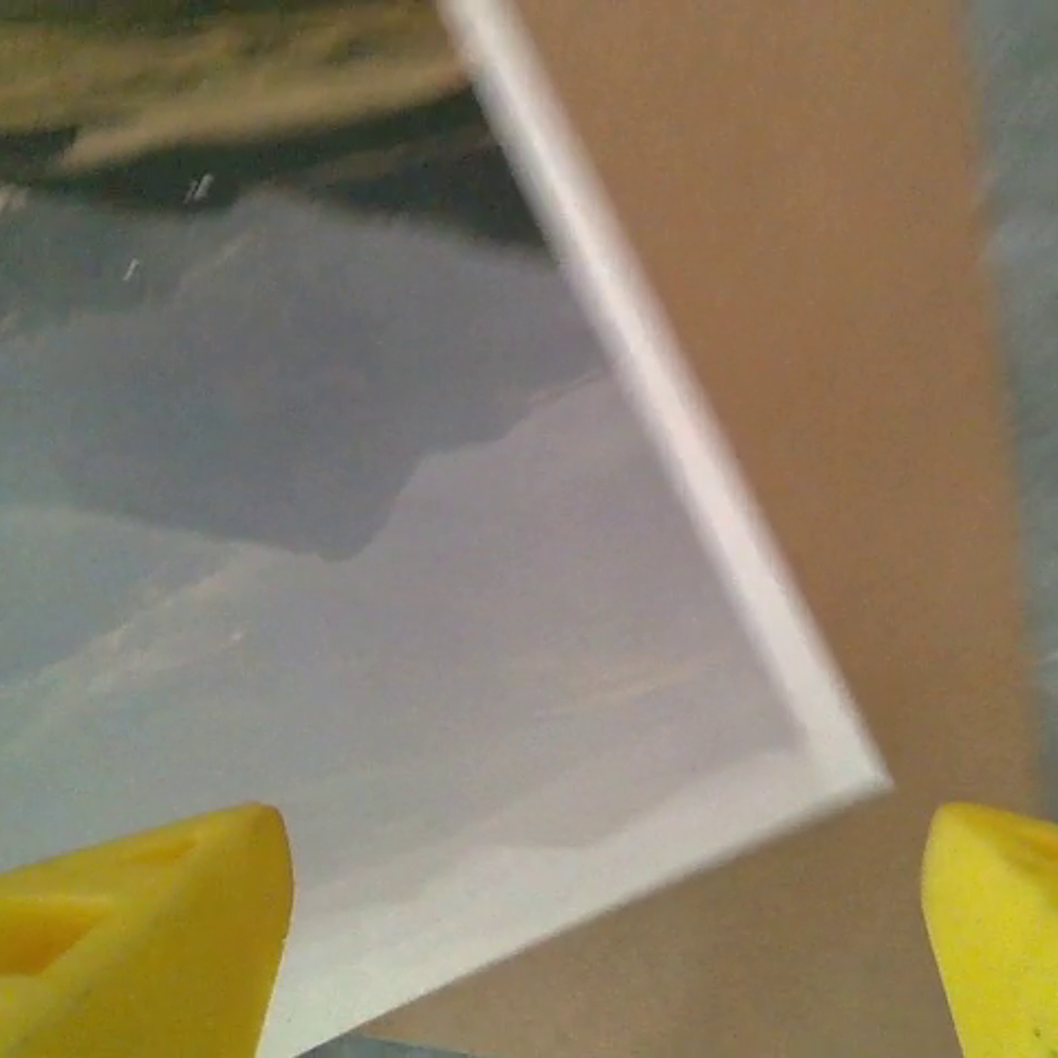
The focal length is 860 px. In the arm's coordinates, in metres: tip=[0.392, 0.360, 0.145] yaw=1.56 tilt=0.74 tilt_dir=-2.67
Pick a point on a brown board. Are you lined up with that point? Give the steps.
Brown board: at (783, 148)
Going straight down, the gripper lands at: (808, 760)
Offset right in the image ≈ 0.001 m
Offset up in the image ≈ 0.157 m
Image right, in the arm's axes = (cos(yaw), sin(yaw)) = (cos(1.56), sin(1.56)) = (0.011, 1.000)
Image up, in the arm's axes = (-sin(yaw), cos(yaw)) = (-1.000, 0.011)
Move = offset right × image right + offset up × image up = 0.001 × (0.011, 1.000) + 0.157 × (-1.000, 0.011) = (-0.157, 0.003) m
Target = tip + move = (0.392, 0.360) + (-0.157, 0.003) = (0.235, 0.363) m
Distance to move = √((-0.157)² + 0.003²) = 0.157 m
Lined up (within 0.02 m)? 0.157 ≥ 0.02, so no
